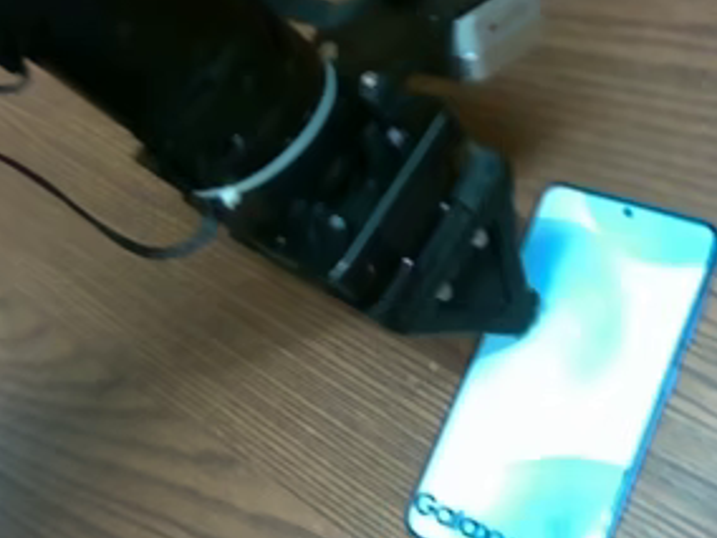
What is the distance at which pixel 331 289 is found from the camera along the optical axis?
24.9 centimetres

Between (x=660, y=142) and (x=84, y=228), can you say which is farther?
(x=84, y=228)

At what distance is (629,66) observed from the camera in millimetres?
361

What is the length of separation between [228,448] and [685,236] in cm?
21.8

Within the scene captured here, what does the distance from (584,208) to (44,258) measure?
29.2cm

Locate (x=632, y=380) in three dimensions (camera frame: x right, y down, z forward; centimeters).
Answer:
(10.6, 4.3, 31.3)

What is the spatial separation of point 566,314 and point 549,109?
0.097m

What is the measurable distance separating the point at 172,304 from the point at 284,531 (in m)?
0.129

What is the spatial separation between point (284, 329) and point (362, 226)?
147mm

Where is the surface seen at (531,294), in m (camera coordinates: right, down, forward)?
(0.065, 0.010, 0.309)

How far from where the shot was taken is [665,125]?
0.346m

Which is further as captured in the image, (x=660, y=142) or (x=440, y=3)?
(x=660, y=142)

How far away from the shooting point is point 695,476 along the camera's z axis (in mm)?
297

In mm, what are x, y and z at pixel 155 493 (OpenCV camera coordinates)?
(-95, 105, 381)

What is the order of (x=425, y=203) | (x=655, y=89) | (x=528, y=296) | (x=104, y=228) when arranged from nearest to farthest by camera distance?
1. (x=425, y=203)
2. (x=528, y=296)
3. (x=655, y=89)
4. (x=104, y=228)

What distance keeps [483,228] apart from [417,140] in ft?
0.131

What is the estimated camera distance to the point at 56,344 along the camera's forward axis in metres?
0.433

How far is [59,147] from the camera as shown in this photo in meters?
0.479

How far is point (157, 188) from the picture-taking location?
44.1cm

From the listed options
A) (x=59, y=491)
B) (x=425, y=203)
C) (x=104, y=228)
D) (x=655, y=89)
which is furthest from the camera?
(x=104, y=228)

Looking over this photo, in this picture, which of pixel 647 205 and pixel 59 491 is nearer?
pixel 647 205

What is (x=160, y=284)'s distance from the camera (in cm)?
41.9

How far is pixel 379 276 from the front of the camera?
9.84 inches
